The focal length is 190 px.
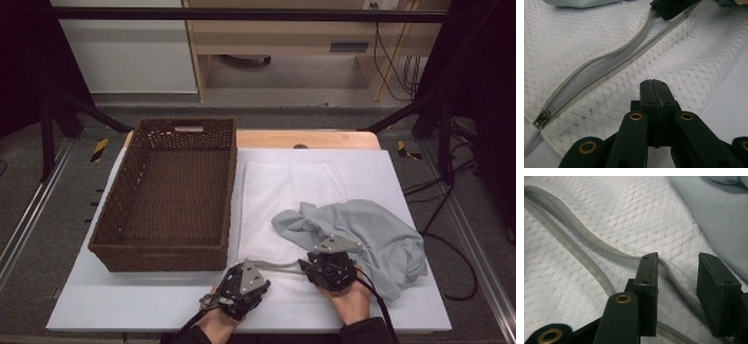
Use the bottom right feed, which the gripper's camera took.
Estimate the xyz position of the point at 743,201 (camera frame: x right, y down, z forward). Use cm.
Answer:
(6.2, -3.4, 10.1)

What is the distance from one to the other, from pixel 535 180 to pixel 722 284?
6.77 inches

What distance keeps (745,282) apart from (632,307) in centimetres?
5.9

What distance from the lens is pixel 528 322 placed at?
107 mm

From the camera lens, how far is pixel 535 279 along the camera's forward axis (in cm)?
13.0

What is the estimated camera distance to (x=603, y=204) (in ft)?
0.485

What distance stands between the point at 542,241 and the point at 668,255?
0.291 feet

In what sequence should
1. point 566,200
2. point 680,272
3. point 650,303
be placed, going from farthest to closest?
point 566,200 → point 680,272 → point 650,303

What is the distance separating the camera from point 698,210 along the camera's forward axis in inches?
4.44

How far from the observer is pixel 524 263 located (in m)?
0.137

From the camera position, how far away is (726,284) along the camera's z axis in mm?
67

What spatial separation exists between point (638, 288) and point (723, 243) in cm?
5.3

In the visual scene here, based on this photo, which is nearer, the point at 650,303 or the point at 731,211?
the point at 650,303

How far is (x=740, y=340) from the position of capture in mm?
65

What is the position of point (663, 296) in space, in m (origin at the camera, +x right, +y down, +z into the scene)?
(0.014, 0.018, 0.092)

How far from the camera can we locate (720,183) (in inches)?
5.18

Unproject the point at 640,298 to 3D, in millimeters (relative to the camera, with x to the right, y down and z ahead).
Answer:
(2, 15, 72)

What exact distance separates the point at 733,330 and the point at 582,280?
0.084 meters

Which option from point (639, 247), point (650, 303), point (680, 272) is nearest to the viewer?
point (650, 303)

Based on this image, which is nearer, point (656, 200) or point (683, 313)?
point (683, 313)

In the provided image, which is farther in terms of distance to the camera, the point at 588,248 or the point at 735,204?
the point at 588,248

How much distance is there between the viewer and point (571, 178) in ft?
0.548

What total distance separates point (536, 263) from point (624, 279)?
6.9 centimetres
